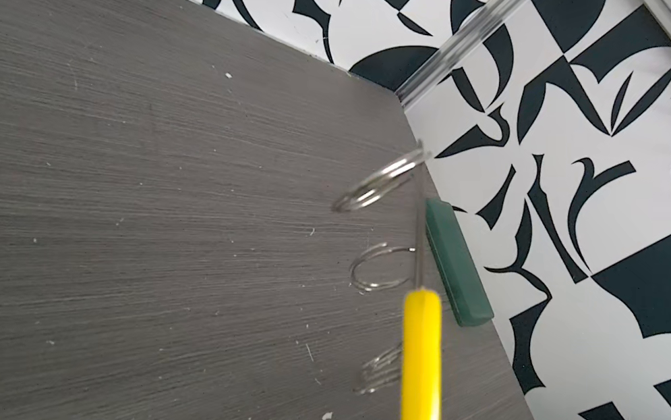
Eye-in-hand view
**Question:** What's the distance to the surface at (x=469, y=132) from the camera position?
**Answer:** Roughly 33.1 in

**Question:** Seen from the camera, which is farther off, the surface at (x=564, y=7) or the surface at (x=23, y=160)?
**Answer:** The surface at (x=564, y=7)

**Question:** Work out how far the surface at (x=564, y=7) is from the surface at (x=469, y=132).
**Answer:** Roughly 10.3 in

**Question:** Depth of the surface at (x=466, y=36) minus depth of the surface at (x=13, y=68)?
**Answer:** Roughly 16.4 in

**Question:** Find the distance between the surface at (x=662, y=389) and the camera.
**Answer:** Roughly 22.8 in

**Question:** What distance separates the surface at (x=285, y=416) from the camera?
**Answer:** Roughly 16.0 in

